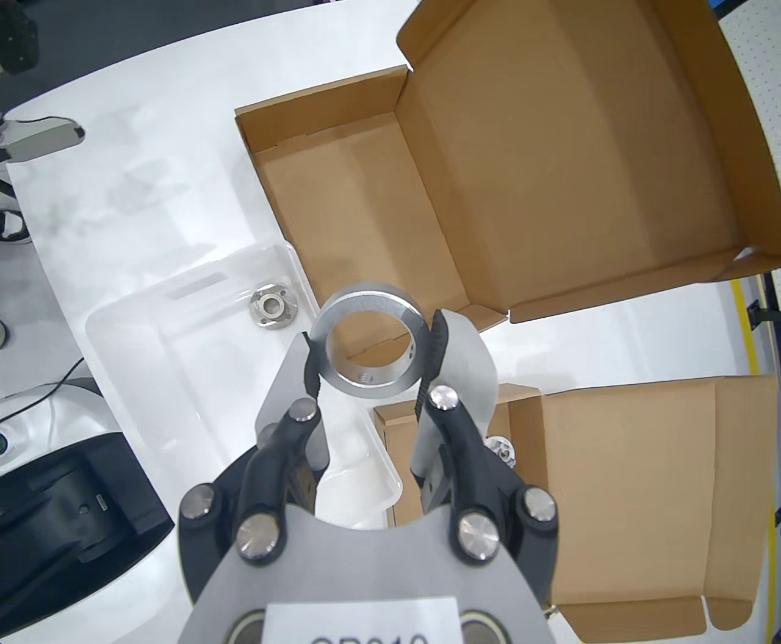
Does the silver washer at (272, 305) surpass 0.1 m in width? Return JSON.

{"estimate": false}

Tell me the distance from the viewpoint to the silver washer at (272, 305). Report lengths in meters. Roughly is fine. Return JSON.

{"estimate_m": 0.35}

